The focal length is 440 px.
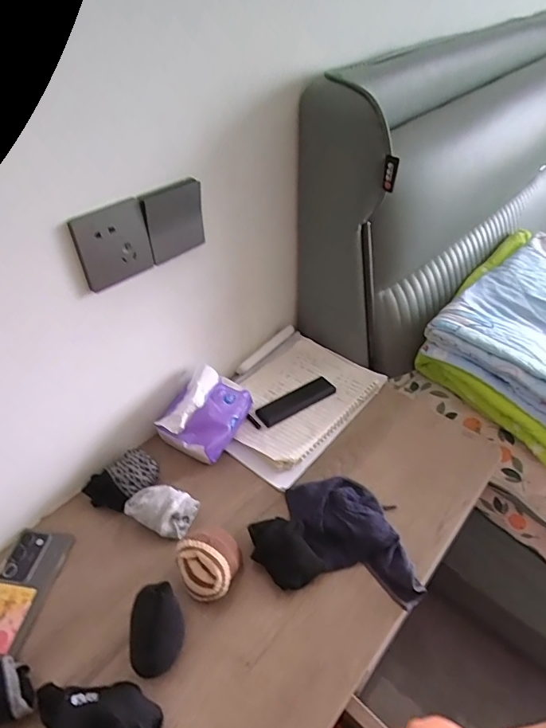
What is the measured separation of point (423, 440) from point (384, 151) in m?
0.419

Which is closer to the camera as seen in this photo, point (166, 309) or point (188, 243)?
point (188, 243)

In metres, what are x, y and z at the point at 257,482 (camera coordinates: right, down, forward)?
(-0.022, 0.170, 0.638)

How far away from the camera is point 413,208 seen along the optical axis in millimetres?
1262

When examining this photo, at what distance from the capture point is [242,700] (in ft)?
1.482

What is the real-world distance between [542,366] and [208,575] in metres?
0.557

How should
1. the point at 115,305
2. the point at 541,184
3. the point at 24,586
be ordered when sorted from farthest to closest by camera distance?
1. the point at 541,184
2. the point at 115,305
3. the point at 24,586

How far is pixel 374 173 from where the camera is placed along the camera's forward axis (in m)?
0.616

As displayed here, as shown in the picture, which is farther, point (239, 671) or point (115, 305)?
point (115, 305)

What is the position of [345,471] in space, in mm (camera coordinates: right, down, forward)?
(107, 157, 650)

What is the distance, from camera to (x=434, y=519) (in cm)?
58.5

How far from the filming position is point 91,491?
24.01 inches

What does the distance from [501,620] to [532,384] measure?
56.5 centimetres

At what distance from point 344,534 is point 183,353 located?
0.371 m

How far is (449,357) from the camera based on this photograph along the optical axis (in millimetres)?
739

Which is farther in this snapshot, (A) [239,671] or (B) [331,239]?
(B) [331,239]

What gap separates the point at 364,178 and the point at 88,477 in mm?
577

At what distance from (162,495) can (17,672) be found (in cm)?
22.3

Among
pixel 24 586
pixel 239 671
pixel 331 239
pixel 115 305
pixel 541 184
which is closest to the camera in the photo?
pixel 239 671

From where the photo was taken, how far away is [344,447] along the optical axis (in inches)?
26.76

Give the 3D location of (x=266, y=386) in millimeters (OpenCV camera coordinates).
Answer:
(-11, 38, 750)

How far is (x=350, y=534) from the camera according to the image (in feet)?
1.817

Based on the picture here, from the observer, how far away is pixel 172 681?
0.468m
